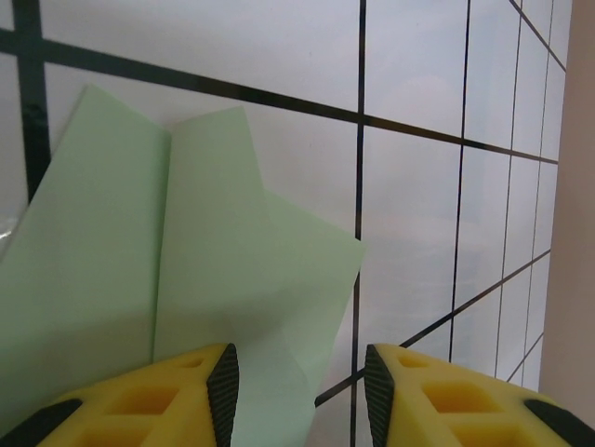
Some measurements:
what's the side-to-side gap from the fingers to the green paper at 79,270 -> 0.044 m left.
